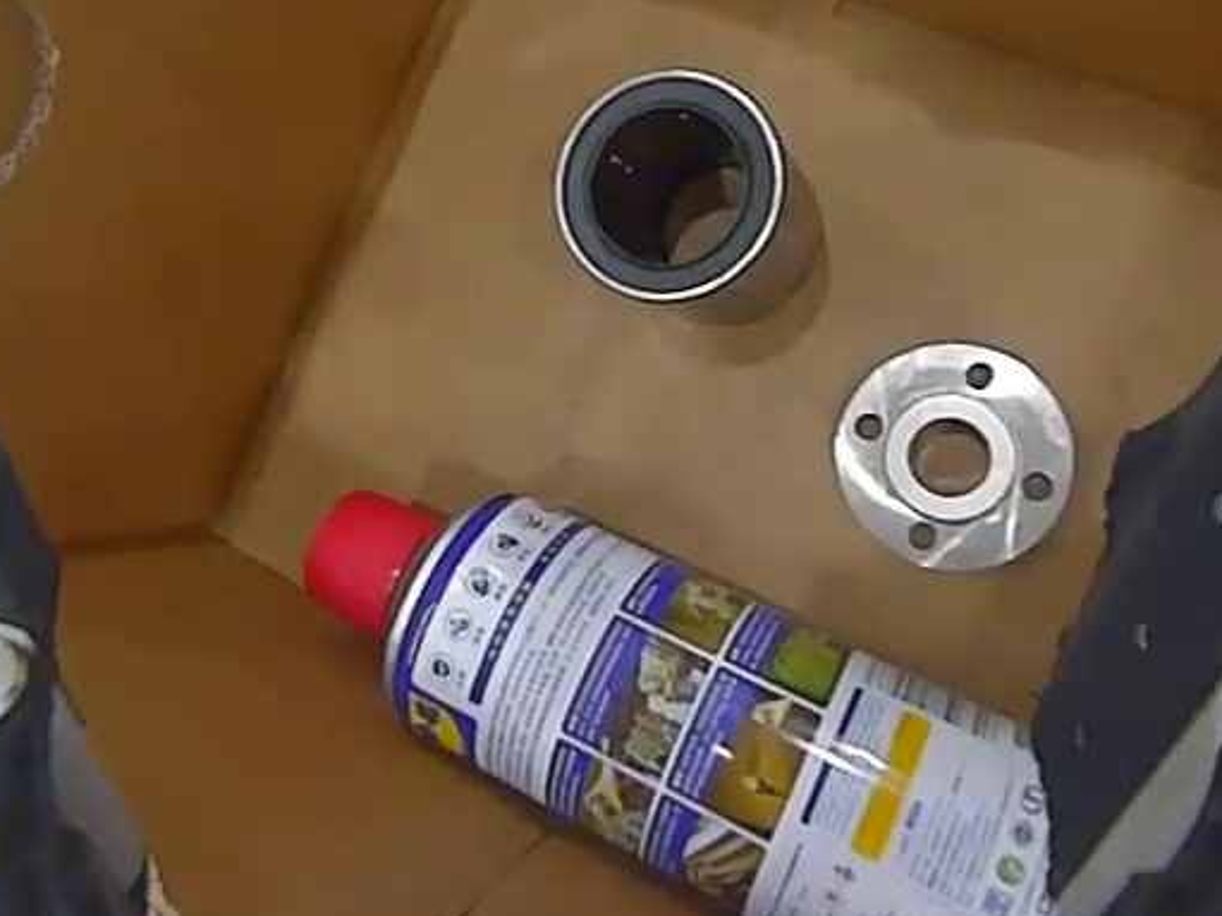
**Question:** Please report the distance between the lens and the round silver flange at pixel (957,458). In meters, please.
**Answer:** 0.285m

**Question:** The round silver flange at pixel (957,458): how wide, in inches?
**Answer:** 2.3in

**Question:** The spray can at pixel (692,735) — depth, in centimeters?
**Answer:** 23.9cm

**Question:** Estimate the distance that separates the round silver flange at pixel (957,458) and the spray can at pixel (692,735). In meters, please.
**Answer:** 0.100m

